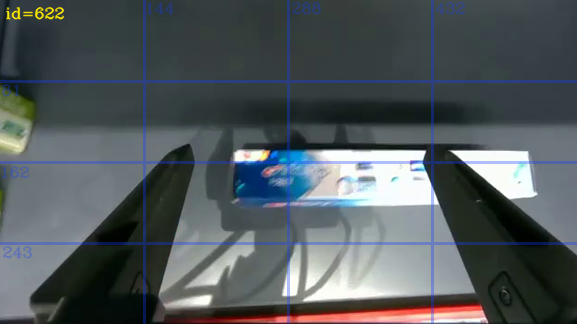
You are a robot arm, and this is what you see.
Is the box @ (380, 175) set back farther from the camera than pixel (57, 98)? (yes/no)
No.

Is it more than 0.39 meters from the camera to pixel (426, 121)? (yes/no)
No.

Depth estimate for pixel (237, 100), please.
The distance between the lens and pixel (237, 100) is 0.238 meters.

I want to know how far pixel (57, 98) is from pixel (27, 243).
Going straight from pixel (57, 98) to pixel (27, 243) covers 0.106 meters.

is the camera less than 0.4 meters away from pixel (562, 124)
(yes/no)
Yes.

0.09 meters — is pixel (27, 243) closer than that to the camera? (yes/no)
No.

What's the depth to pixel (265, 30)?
Pixel (265, 30) appears at a camera distance of 0.253 meters.

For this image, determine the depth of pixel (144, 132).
Pixel (144, 132) has a depth from the camera of 0.227 meters.

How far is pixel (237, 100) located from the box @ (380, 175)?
In the real scene, pixel (237, 100) and the box @ (380, 175) are separated by 0.123 meters, point to point.

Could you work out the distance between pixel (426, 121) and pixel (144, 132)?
The distance of pixel (426, 121) from pixel (144, 132) is about 0.220 meters.

